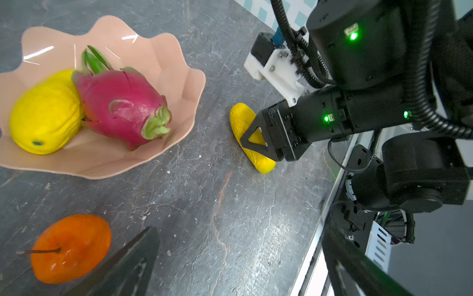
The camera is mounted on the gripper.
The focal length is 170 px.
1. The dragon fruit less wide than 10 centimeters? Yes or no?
Yes
